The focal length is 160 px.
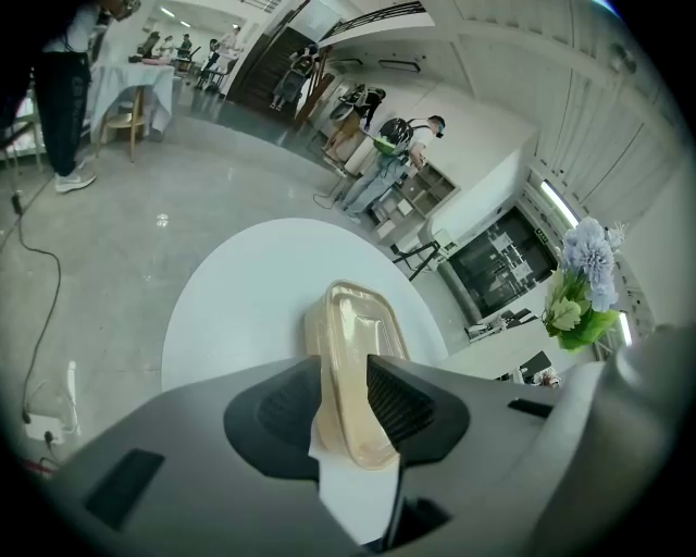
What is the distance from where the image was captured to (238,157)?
4.418 feet

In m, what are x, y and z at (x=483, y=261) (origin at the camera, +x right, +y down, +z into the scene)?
(3.664, -0.401, 3.673)

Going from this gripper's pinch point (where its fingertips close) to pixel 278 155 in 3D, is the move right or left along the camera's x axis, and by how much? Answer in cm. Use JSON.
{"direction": "left", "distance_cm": 75.4}

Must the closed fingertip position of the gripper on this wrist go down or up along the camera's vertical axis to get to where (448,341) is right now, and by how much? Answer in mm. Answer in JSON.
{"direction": "down", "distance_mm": 940}

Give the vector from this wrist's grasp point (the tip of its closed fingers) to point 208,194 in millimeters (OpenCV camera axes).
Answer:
(-1035, -669, 836)

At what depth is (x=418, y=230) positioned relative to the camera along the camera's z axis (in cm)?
223.1

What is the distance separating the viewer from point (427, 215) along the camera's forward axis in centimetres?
207.7

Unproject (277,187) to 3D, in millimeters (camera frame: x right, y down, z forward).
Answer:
(-715, -935, 1544)

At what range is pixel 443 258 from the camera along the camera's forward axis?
2.714 metres

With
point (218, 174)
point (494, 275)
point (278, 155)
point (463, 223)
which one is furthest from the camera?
point (494, 275)

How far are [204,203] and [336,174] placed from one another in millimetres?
1690

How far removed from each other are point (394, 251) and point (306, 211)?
1566mm

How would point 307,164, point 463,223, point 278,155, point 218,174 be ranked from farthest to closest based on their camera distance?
point 463,223 → point 307,164 → point 278,155 → point 218,174

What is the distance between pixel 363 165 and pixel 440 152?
130.4cm

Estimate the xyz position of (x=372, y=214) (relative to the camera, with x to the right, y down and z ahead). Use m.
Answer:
(0.484, -1.138, 2.916)

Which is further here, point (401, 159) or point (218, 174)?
point (401, 159)

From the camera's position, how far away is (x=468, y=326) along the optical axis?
3345 mm

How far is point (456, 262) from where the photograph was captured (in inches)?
163.65

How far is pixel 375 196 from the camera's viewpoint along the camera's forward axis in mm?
1979

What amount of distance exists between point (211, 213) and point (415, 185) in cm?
256.5

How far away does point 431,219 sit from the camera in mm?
1873

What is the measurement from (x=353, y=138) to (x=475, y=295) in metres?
4.810

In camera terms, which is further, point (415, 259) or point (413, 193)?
point (415, 259)

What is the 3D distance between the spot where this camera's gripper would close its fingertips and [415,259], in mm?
2930

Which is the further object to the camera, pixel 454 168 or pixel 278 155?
pixel 454 168

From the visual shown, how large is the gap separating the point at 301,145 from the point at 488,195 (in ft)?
9.980

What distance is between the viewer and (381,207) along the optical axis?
2594mm
